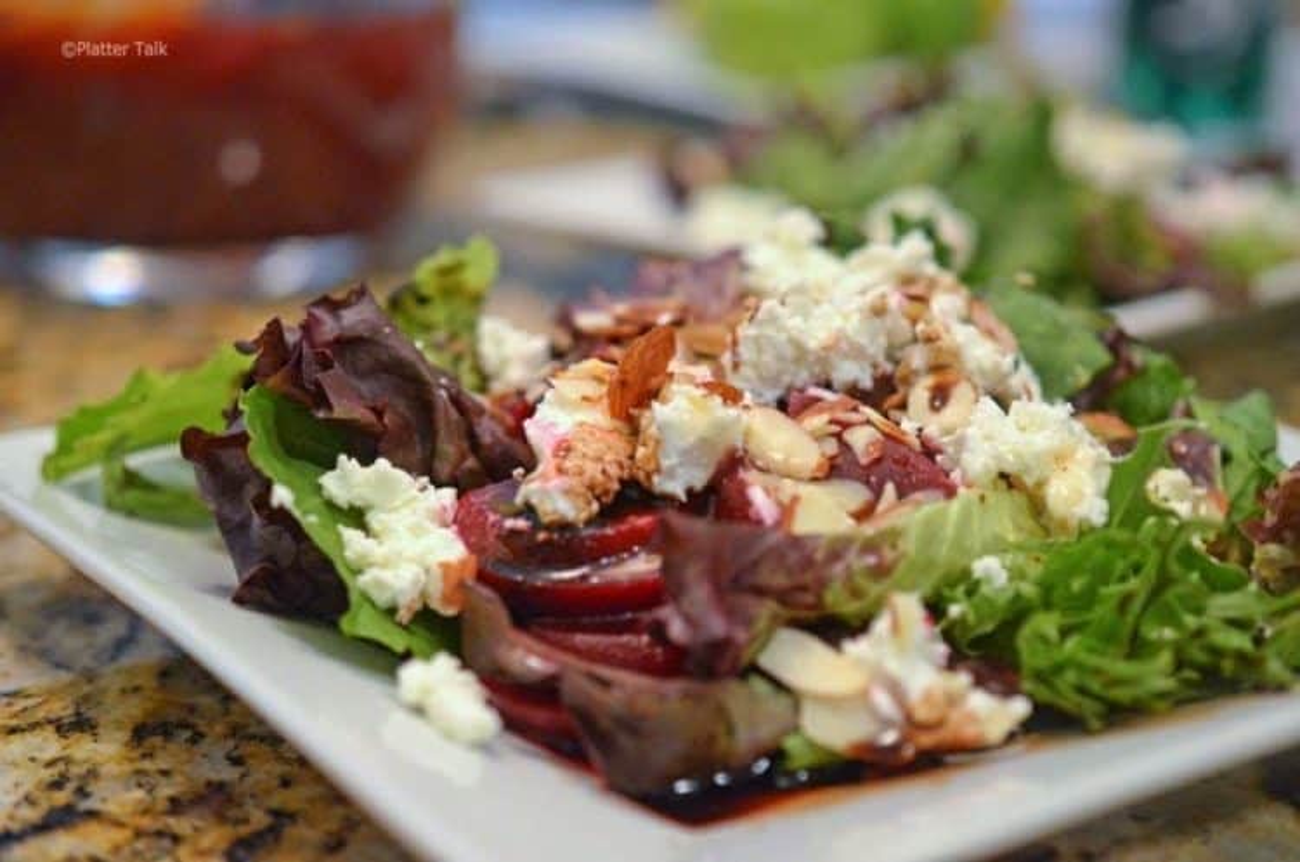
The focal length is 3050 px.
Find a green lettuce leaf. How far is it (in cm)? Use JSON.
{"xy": [321, 519], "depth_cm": 50.7}
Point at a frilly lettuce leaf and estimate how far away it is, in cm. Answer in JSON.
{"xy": [815, 571], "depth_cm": 47.8}
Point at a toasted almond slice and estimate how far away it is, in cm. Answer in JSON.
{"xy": [812, 665], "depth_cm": 47.3}
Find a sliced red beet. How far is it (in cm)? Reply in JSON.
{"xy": [545, 543], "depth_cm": 49.8}
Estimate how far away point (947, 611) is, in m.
0.49
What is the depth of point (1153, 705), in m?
0.48
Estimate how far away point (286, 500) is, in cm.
50.4
